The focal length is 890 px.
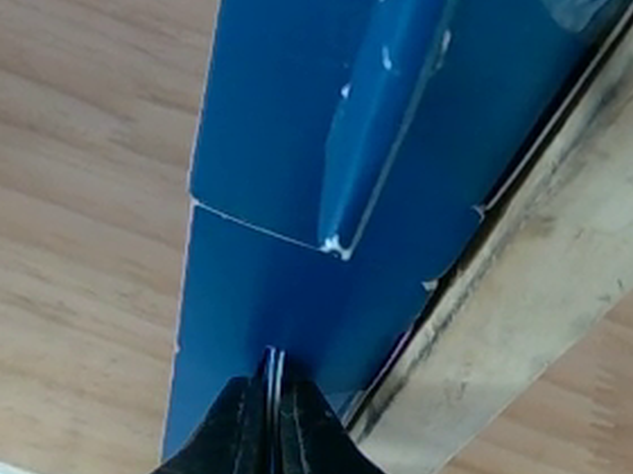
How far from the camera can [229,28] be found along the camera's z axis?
0.088 meters

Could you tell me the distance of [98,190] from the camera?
0.278 metres

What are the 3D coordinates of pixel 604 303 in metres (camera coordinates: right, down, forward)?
(0.032, 0.007, 0.100)

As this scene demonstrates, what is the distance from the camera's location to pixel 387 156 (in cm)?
8.5

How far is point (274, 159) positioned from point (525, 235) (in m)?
0.029

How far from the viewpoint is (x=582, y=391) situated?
0.898ft

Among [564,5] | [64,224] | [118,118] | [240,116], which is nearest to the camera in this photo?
[564,5]

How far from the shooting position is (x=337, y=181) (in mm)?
94

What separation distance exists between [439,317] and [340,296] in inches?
0.52

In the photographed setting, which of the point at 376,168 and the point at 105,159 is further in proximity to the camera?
the point at 105,159

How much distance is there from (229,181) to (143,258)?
0.558 feet

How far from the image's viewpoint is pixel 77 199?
0.275 m

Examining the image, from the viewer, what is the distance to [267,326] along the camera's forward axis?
0.421ft

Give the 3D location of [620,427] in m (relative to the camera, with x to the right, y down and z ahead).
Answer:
(0.092, 0.058, 0.270)

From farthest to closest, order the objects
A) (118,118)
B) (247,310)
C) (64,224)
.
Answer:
(118,118) → (64,224) → (247,310)

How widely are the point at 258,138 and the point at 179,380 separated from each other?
6.6cm

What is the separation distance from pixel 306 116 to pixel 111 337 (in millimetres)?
175

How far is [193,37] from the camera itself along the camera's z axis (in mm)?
317

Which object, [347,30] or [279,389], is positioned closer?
[347,30]

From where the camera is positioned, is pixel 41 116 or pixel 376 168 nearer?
pixel 376 168

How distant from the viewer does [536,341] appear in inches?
4.29

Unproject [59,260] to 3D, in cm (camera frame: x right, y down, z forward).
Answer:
(-7.7, 0.7, 26.3)

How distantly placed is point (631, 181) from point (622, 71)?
1.2 centimetres
